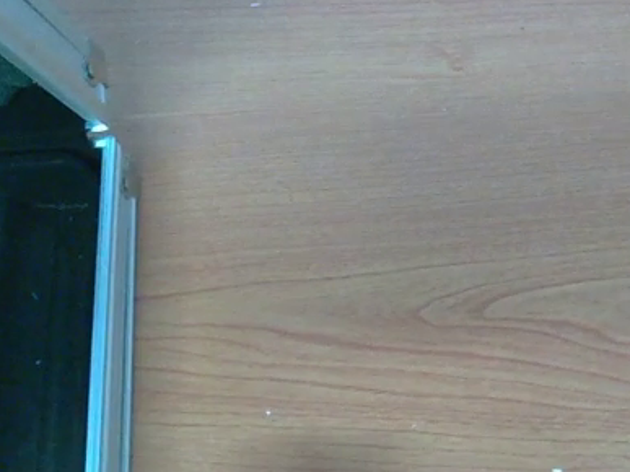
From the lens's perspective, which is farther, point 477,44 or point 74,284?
point 477,44

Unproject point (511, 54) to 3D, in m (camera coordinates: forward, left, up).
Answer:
(0.301, -0.093, 0.085)

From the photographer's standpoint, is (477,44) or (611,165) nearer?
(611,165)

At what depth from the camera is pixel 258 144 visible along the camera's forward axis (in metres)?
0.30

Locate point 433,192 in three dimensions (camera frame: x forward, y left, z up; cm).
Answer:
(28.1, -5.3, 1.9)

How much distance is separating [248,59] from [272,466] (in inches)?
7.48

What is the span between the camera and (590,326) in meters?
0.25

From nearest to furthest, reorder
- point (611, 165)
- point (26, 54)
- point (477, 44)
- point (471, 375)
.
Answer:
point (26, 54) → point (471, 375) → point (611, 165) → point (477, 44)

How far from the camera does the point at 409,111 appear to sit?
29.7cm

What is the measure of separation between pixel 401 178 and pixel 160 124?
0.383ft

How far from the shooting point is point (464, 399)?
0.814ft

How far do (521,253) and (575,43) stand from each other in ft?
0.36

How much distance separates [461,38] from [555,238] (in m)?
0.11

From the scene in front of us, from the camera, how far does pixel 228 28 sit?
0.33 m

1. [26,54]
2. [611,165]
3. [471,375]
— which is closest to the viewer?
[26,54]

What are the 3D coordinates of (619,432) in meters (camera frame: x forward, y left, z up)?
(0.236, -0.119, -0.077)

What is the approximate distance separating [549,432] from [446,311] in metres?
0.06

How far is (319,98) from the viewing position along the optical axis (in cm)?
30.6

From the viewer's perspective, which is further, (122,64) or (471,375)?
(122,64)

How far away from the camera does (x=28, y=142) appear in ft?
0.90

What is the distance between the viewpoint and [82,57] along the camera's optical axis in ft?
0.85

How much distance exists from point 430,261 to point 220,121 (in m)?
0.12

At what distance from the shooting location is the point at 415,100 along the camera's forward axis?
0.981ft
